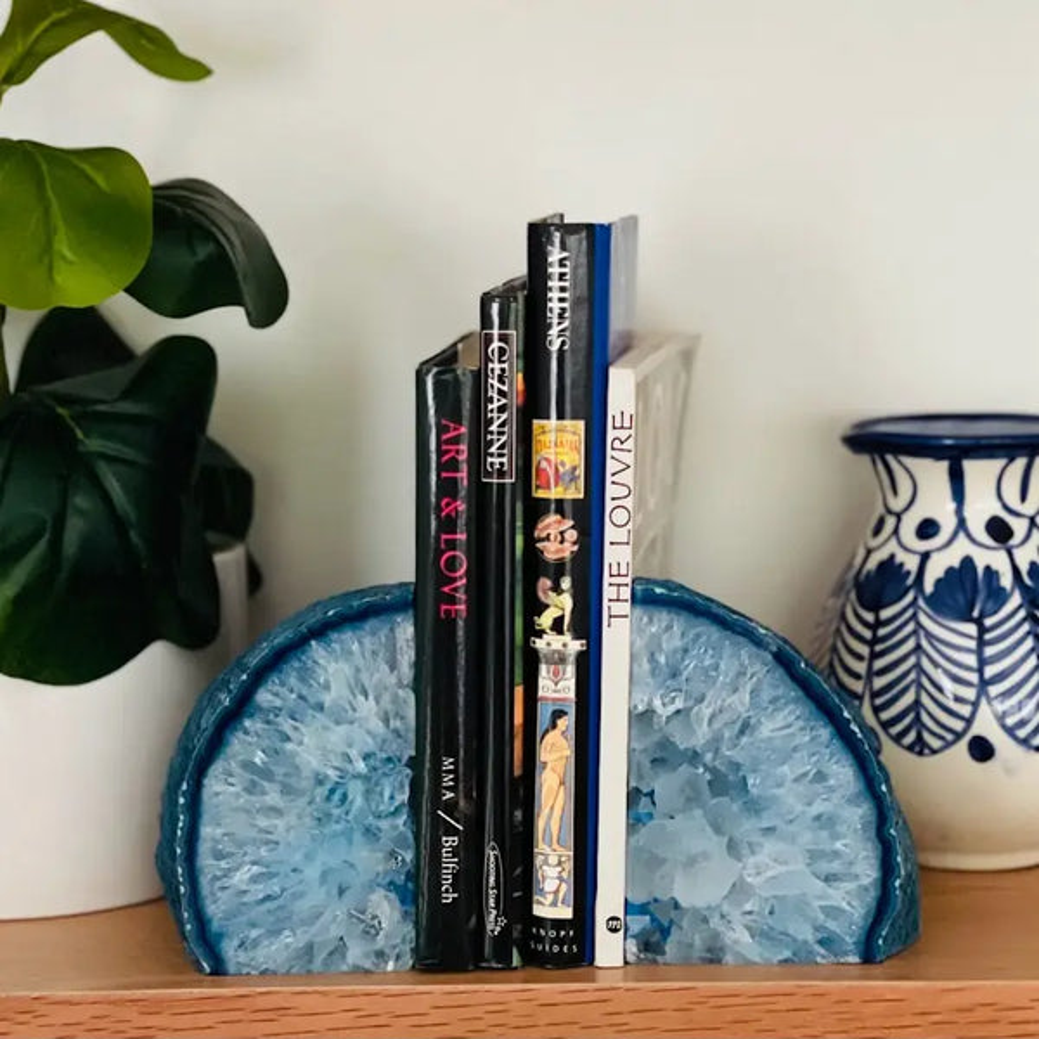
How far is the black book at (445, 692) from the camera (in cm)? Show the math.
Opposite edges: (449, 343), (445, 968)
Physical size ≈ 23.4 cm
Size in the image = √((449 - 445)² + (968 - 343)²) = 625 px
Focal length ≈ 1570 px
Distance = focal length × physical size / size in the image = 1570 × 23.4 / 625 = 58.8 cm
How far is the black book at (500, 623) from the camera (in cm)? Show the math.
Opposite edges: (505, 280), (500, 967)
Physical size ≈ 25.7 cm
Size in the image = √((505 - 500)² + (967 - 280)²) = 687 px
Distance = focal length × physical size / size in the image = 1570 × 25.7 / 687 = 58.7 cm
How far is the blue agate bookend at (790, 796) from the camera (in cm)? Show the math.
Opposite edges: (673, 581), (673, 964)
Physical size ≈ 14.7 cm
Size in the image = 964 - 581 = 383 px
Distance = focal length × physical size / size in the image = 1570 × 14.7 / 383 = 60.3 cm
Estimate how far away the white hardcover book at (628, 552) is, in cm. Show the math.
Opposite edges: (672, 333), (596, 965)
Physical size ≈ 24.1 cm
Size in the image = √((672 - 596)² + (965 - 333)²) = 637 px
Distance = focal length × physical size / size in the image = 1570 × 24.1 / 637 = 59.4 cm
